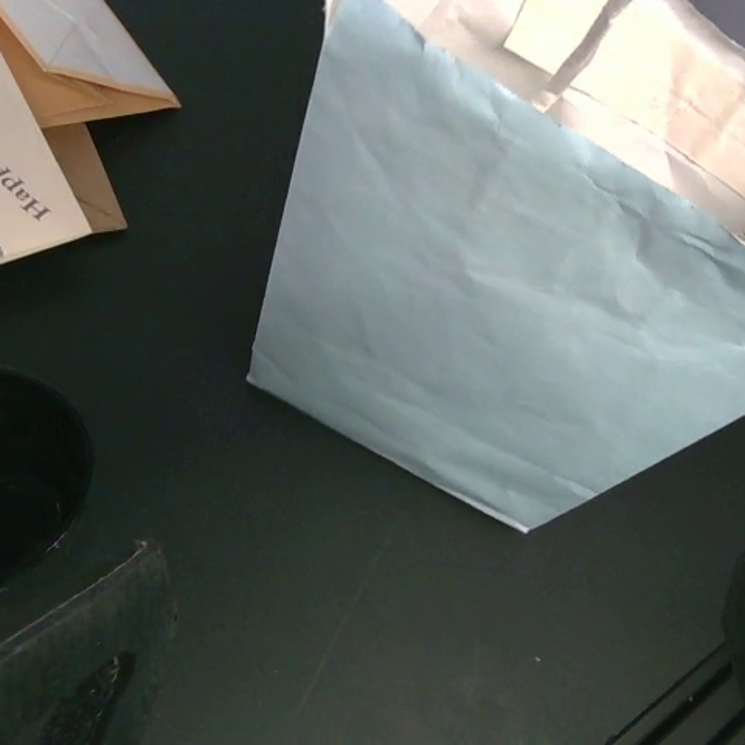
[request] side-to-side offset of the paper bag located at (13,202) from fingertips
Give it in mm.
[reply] left: 245
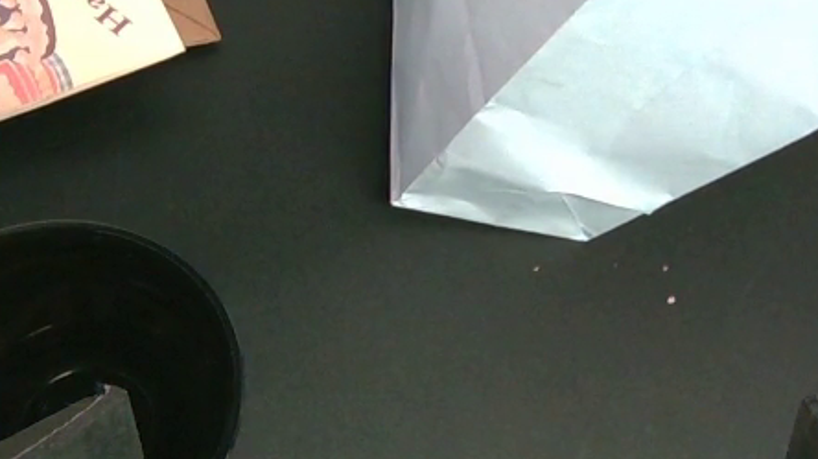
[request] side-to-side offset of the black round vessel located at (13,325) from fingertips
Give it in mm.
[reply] left: 141
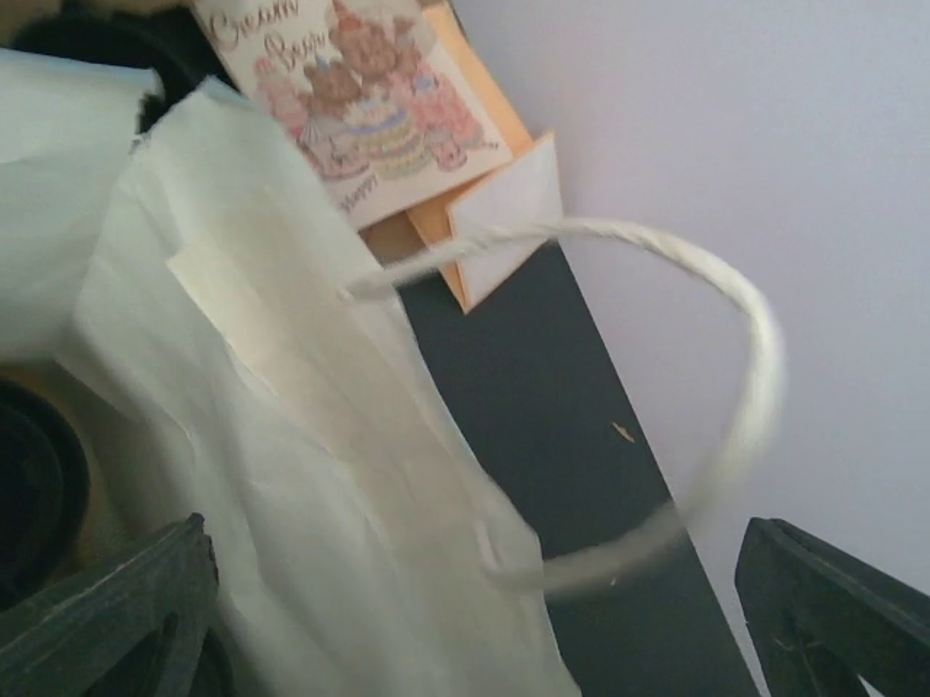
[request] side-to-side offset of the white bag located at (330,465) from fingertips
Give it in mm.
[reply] left: 44
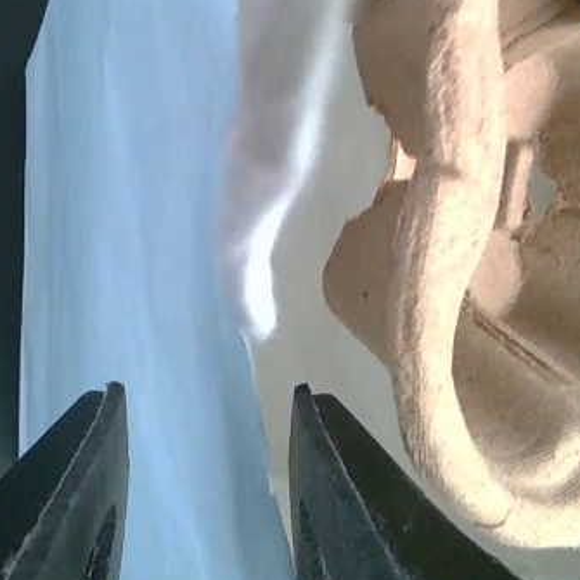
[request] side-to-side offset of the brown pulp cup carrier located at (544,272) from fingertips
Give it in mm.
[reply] right: 68
